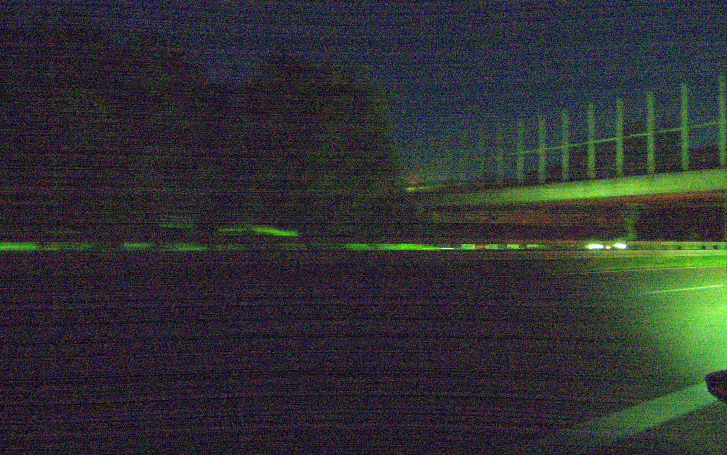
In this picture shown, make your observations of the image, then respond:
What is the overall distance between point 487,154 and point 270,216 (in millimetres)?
22560

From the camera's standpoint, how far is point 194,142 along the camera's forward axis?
25207 millimetres

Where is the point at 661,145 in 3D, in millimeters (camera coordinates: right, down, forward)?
(51370, -14214, 64937)

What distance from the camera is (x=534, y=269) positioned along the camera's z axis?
13.8 metres

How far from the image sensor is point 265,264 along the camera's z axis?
10.3 m

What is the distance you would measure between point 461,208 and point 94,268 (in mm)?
42943

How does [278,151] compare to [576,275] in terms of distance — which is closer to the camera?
[576,275]

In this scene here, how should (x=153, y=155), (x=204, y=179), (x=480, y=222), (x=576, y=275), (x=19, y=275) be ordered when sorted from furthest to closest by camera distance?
(x=480, y=222)
(x=204, y=179)
(x=153, y=155)
(x=576, y=275)
(x=19, y=275)

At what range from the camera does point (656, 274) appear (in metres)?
13.5

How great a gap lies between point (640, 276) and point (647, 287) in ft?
10.3

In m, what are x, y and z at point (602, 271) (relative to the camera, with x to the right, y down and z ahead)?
(8.85, 1.49, 13.98)

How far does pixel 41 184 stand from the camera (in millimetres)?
25333

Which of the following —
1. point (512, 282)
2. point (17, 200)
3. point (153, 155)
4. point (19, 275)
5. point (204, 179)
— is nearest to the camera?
point (19, 275)

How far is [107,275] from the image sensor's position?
856cm

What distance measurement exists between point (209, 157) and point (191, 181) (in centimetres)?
316

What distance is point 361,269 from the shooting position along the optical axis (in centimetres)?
1095

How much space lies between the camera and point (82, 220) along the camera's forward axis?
25.7 metres

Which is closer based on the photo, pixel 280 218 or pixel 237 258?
pixel 237 258

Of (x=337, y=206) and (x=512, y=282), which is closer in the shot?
(x=512, y=282)

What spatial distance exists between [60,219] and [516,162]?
37348mm

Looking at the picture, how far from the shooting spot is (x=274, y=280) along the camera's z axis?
949 centimetres

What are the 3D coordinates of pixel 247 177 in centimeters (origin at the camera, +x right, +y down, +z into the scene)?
(-813, -348, 2543)

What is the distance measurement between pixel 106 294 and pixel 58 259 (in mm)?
1526
